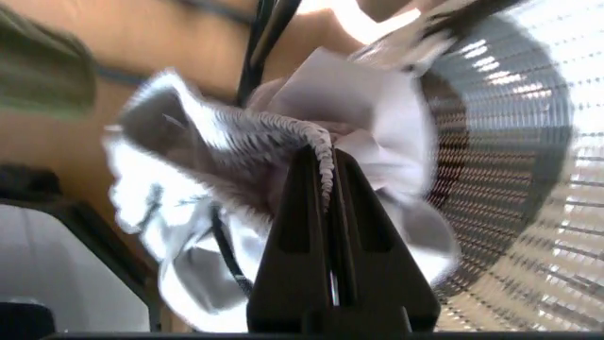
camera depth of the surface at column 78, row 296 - 33.8 cm
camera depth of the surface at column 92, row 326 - 34.8 cm
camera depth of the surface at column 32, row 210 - 31.3 cm
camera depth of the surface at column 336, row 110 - 16.0 cm
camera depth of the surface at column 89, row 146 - 49.4 cm
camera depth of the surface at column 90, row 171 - 50.0 cm
